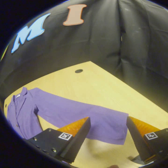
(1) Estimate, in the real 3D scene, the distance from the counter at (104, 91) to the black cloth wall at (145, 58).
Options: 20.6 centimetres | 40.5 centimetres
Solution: 40.5 centimetres
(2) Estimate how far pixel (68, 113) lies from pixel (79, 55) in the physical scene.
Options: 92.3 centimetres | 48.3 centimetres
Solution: 48.3 centimetres
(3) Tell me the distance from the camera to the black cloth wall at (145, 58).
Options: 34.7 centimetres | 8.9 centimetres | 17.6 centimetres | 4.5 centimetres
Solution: 34.7 centimetres
